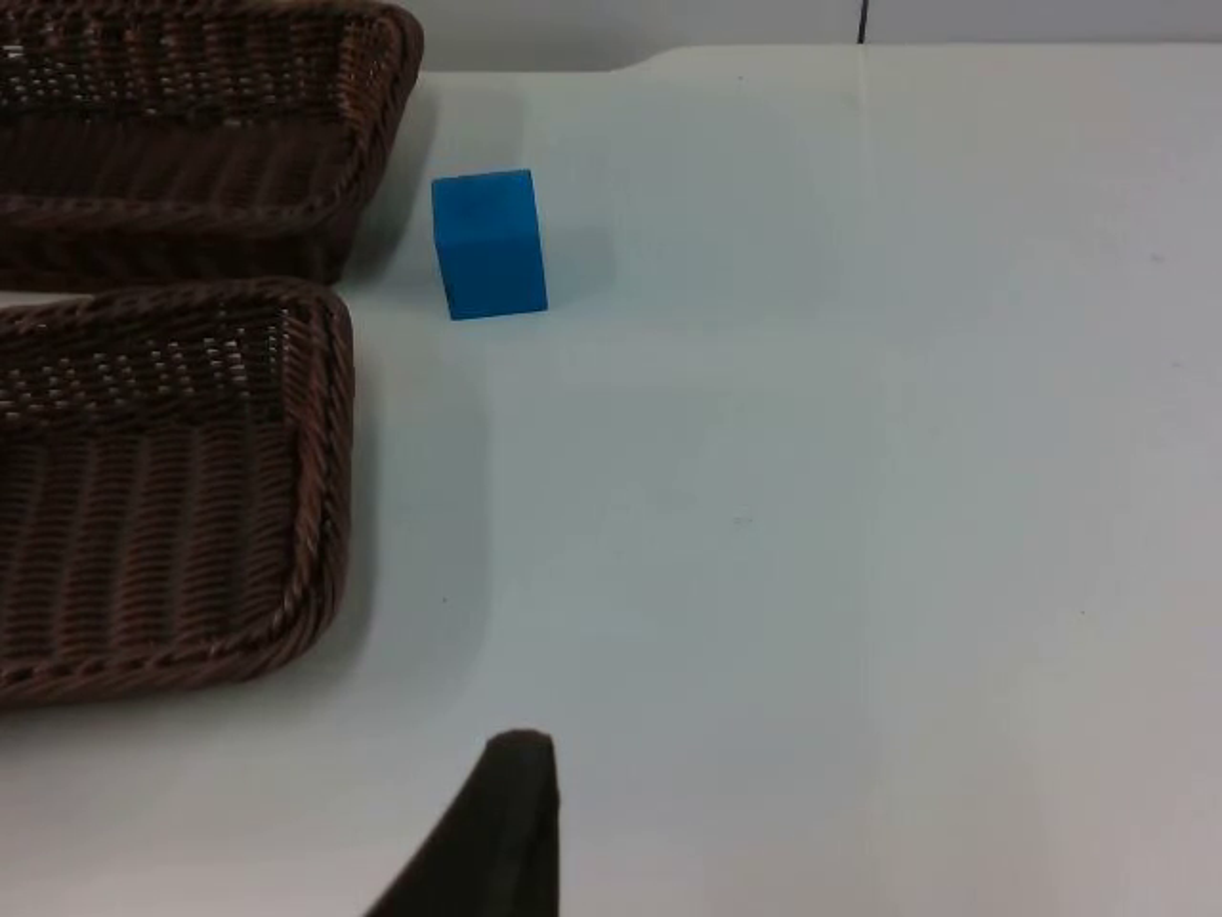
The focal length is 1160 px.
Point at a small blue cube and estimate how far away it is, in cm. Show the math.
Position in the image: (485, 218)
Endpoints: (480, 174), (495, 315)
Span in pixels = √((495 - 480)² + (315 - 174)²) = 142 px
Physical span ≈ 6.7 cm
Depth = focal length · physical span / span in pixels = 1160 · 6.7 / 142 = 54.7 cm
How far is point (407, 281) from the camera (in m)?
0.59
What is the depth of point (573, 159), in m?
0.66
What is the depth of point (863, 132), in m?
0.66
